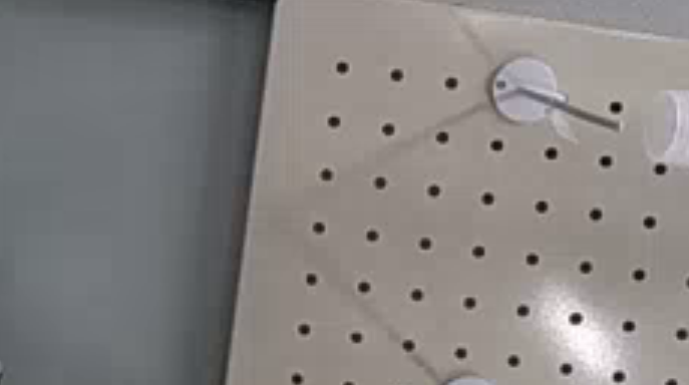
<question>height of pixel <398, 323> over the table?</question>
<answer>approx. 29 millimeters</answer>
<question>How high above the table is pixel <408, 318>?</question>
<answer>approx. 29 millimeters</answer>
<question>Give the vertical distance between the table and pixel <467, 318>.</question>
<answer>approx. 29 millimeters</answer>
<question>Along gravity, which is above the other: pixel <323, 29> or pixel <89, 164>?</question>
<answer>pixel <323, 29></answer>
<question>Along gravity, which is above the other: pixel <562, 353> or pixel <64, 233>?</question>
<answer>pixel <562, 353></answer>
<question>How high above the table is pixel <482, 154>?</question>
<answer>approx. 30 millimeters</answer>
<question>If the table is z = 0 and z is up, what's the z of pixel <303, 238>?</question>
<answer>approx. 29 millimeters</answer>
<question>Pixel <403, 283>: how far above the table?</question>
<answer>approx. 29 millimeters</answer>
